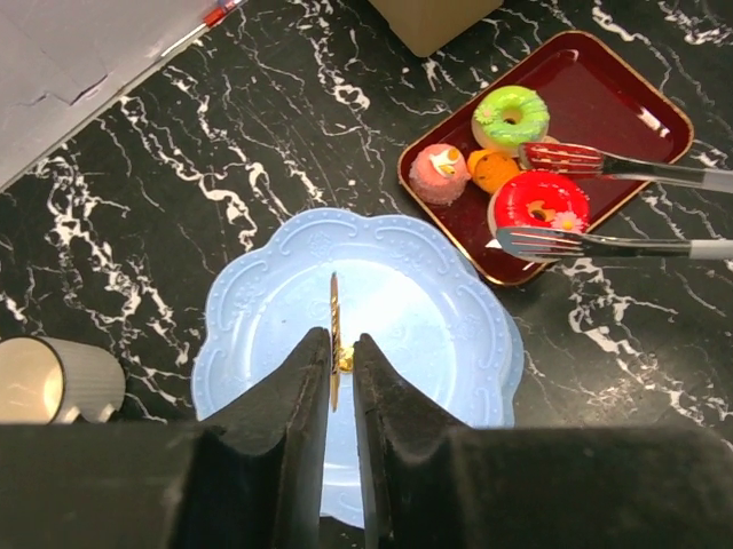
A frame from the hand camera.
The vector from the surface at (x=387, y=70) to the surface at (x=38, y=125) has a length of 0.39 metres.
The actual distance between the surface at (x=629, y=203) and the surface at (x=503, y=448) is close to 0.50 metres.
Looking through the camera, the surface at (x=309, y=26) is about 0.54 metres away.
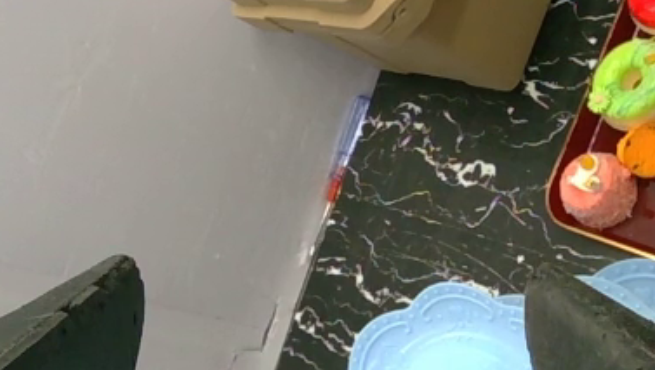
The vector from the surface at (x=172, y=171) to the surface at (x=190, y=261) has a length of 0.09 metres.
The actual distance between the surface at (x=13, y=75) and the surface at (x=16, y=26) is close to 0.04 metres.
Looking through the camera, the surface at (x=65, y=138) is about 0.68 metres away.
